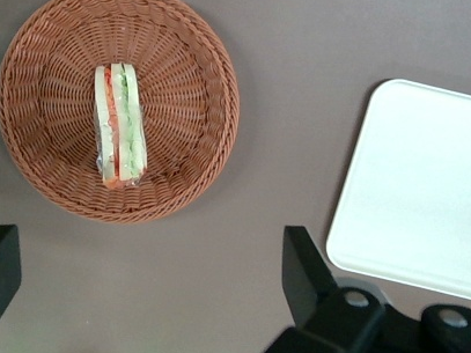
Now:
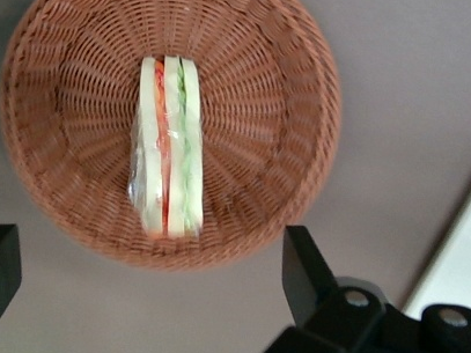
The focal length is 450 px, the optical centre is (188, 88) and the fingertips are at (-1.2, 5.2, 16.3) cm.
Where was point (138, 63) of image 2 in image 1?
[93, 71]
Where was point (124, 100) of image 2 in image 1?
[88, 100]
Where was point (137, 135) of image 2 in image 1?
[96, 122]
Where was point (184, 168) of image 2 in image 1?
[128, 136]
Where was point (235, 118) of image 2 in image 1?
[169, 103]
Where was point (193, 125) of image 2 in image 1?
[133, 107]
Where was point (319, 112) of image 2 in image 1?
[223, 88]
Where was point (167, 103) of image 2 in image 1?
[114, 95]
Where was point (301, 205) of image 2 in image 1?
[221, 158]
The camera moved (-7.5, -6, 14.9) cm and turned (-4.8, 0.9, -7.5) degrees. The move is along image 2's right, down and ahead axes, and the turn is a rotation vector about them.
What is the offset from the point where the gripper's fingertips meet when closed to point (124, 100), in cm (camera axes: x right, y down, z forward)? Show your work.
Same point in image 1: (88, 100)
Lens distortion: small
Corrected for the turn = (88, 100) rotated by (4.8, -0.9, 7.5) degrees = (82, 49)
Disparity in y = 49 - 100 = -51 px
Pixels from centre = 49 - 88 = -39 px
Depth = (focal length × move down - pixels from centre × move ahead) / disparity = (450 × (-6) - (-39) × 14.9) / (-51) = (-2700 - (-581.1)) / (-51) = -2118.9 / (-51) = 41.5 cm
Right of the camera = (x - centre x) × depth / focal length = (124 - 188) × 41.5 / 450 = -5.9 cm
Down from the camera = (y - centre y) × depth / focal length = (100 - 88) × 41.5 / 450 = 1.1 cm
From the fingertips = (right, down, depth) - fingertips = (-5.9, 1.1, 41.5) - (-1.2, 5.2, 16.3) = (-4.7, -4.1, 25.2) cm
Between the fingers? no
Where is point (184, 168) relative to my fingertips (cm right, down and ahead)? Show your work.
Same point in image 1: (128, 136)
Lens distortion: small
Corrected for the turn = (128, 136) rotated by (4.8, -0.9, 7.5) degrees = (118, 90)
Disparity in y = 90 - 168 = -78 px
Pixels from centre = 90 - 88 = 2 px
Depth = (focal length × move down - pixels from centre × move ahead) / disparity = (450 × (-6) - 2 × 14.9) / (-78) = (-2700 - 29.8) / (-78) = -2729.8 / (-78) = 35.0 cm
Right of the camera = (x - centre x) × depth / focal length = (184 - 188) × 35.0 / 450 = -0.3 cm
Down from the camera = (y - centre y) × depth / focal length = (168 - 88) × 35.0 / 450 = 6.2 cm
From the fingertips = (right, down, depth) - fingertips = (-0.3, 6.2, 35.0) - (-1.2, 5.2, 16.3) = (0.9, 1.0, 18.7) cm
Between the fingers? no
